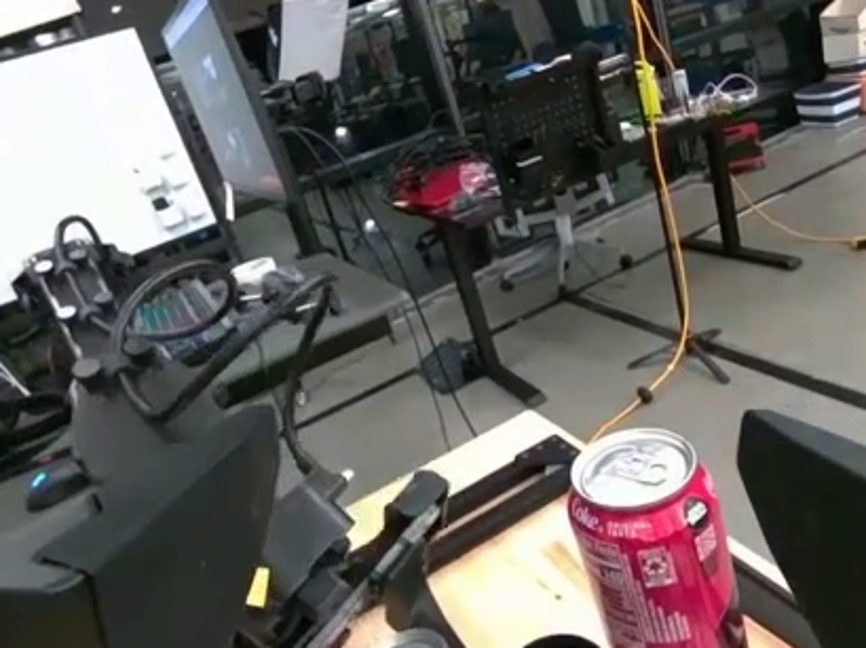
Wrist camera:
To move the tall red can at [647, 520] farther from the frame's centre, would a left or right pan of the camera help?
Answer:
left
Measuring the lid at [632, 471]'s sideways offset from the gripper along the camera's left-to-right axis, is it negative or positive?
Answer:
positive
Cutting the print down the middle and keeping only the right piece, would you still have most of the tall red can at [647, 520]?
Answer:
yes
